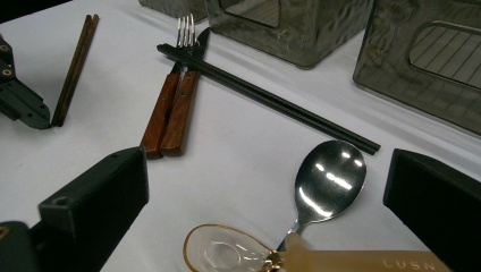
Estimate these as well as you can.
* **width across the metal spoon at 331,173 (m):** 0.035
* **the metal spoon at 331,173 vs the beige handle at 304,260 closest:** beige handle
